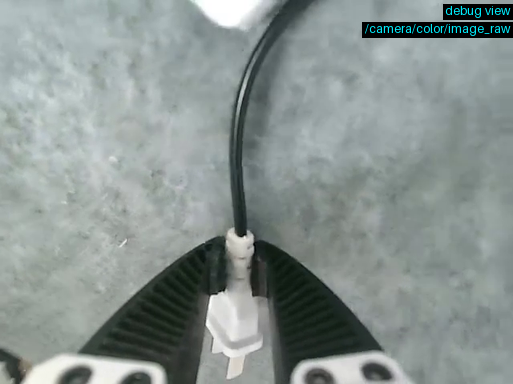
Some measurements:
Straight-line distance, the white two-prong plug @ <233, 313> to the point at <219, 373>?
~0.055 m

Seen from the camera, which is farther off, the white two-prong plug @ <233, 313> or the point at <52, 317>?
The point at <52, 317> is further away.

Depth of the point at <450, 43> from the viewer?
Around 0.088 m.

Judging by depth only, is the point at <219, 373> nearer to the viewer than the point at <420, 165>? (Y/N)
N.

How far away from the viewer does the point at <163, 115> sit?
Around 0.105 m.

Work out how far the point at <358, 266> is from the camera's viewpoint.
Roughly 0.123 m from the viewpoint.

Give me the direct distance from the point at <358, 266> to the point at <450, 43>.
Just about 0.072 m.

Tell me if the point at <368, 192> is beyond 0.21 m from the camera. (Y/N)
N.

